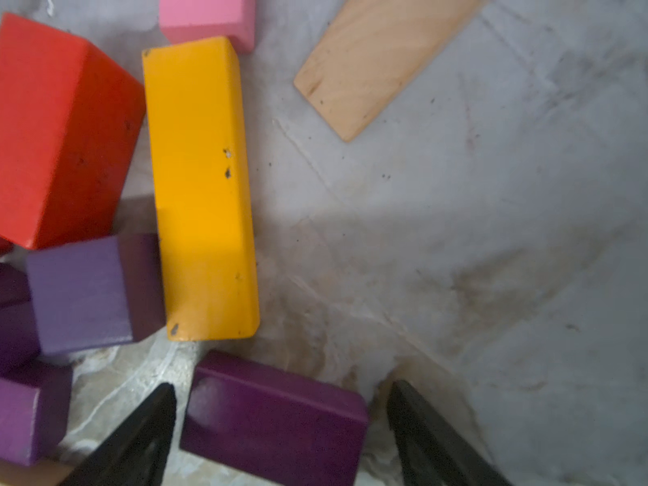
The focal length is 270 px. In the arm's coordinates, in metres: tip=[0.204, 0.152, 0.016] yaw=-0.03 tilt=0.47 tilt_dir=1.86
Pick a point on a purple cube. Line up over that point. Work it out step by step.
Purple cube: at (277, 424)
Spot straight below the gripper: (285, 396)
Gap right in the picture ≈ -0.002 m
Gap up in the picture ≈ -0.004 m
Picture right, in the arm's axes = (cos(yaw), sin(yaw)) = (cos(-0.03), sin(-0.03)) = (1.000, -0.030)
Picture up, in the arm's axes = (-sin(yaw), cos(yaw)) = (0.030, 1.000)
Move = gap right × picture right + gap up × picture up = -0.002 × (1.000, -0.030) + (-0.004) × (0.030, 1.000) = (-0.002, -0.004) m
Target = tip + move = (0.204, 0.152) + (-0.002, -0.004) = (0.202, 0.148) m
Length of the move = √((-0.002)² + (-0.004)²) = 0.004 m
Lined up before moving (within 0.02 m)? 0.004 < 0.02, so yes
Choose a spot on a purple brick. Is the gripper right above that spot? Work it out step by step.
Purple brick: at (96, 282)
Spot straight below the gripper: (285, 396)
Gap right in the picture ≈ -0.051 m
Gap up in the picture ≈ 0.040 m
Picture right, in the arm's axes = (cos(yaw), sin(yaw)) = (cos(-0.03), sin(-0.03)) = (1.000, -0.030)
Picture up, in the arm's axes = (-sin(yaw), cos(yaw)) = (0.030, 1.000)
Move = gap right × picture right + gap up × picture up = -0.051 × (1.000, -0.030) + 0.040 × (0.030, 1.000) = (-0.050, 0.042) m
Target = tip + move = (0.204, 0.152) + (-0.050, 0.042) = (0.154, 0.194) m
Length of the move = √((-0.050)² + 0.042²) = 0.065 m
Lined up (within 0.02 m)? 0.065 ≥ 0.02, so no
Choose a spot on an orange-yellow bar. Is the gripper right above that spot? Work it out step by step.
Orange-yellow bar: at (193, 71)
Spot straight below the gripper: (285, 396)
Gap right in the picture ≈ -0.028 m
Gap up in the picture ≈ 0.100 m
Picture right, in the arm's axes = (cos(yaw), sin(yaw)) = (cos(-0.03), sin(-0.03)) = (1.000, -0.030)
Picture up, in the arm's axes = (-sin(yaw), cos(yaw)) = (0.030, 1.000)
Move = gap right × picture right + gap up × picture up = -0.028 × (1.000, -0.030) + 0.100 × (0.030, 1.000) = (-0.025, 0.101) m
Target = tip + move = (0.204, 0.152) + (-0.025, 0.101) = (0.179, 0.253) m
Length of the move = √((-0.025)² + 0.101²) = 0.104 m
Lined up (within 0.02 m)? 0.104 ≥ 0.02, so no
